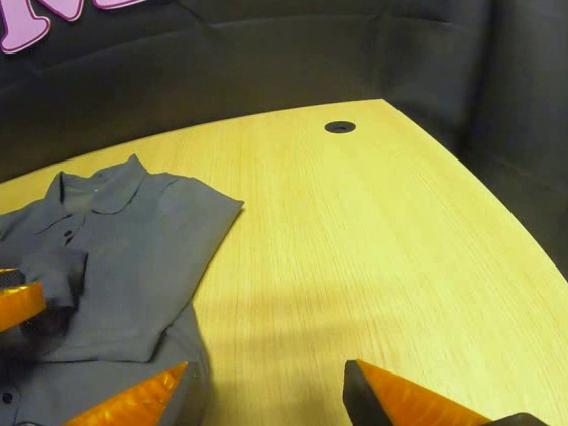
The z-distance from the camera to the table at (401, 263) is 26 centimeters.
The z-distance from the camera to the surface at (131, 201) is 42 centimeters.
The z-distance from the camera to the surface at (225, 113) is 62 centimeters.
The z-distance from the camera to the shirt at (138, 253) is 32 centimeters.
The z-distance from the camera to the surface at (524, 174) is 49 centimeters.
